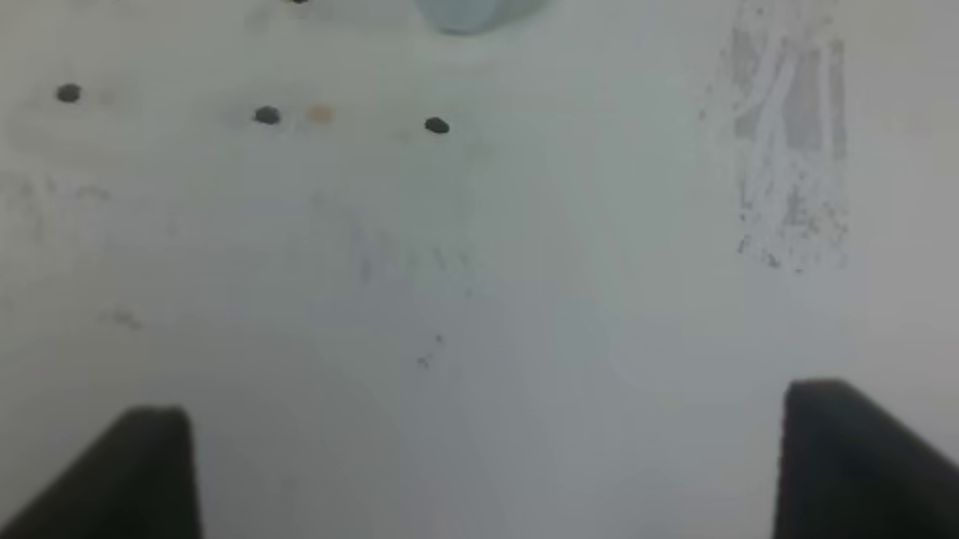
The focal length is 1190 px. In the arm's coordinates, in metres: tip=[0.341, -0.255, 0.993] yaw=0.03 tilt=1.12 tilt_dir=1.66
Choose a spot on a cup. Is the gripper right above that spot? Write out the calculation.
Cup: pixel (459, 8)
Spot straight below the gripper: below the image
Gap right in the image: about -0.009 m
Gap up in the image: about 0.320 m
Image right, in the arm's axes = (cos(yaw), sin(yaw)) = (cos(0.03), sin(0.03)) = (1.000, 0.030)
Image up, in the arm's axes = (-sin(yaw), cos(yaw)) = (-0.030, 1.000)
Move = gap right * image right + gap up * image up = -0.009 * (1.000, 0.030) + 0.320 * (-0.030, 1.000) = (-0.019, 0.320) m
Goal = tip + move = (0.341, -0.255) + (-0.019, 0.320) = (0.322, 0.065) m
Length of the move = sqrt((-0.019)^2 + 0.320^2) = 0.321 m
Lined up (within 0.02 m)? 0.321 >= 0.02, so no
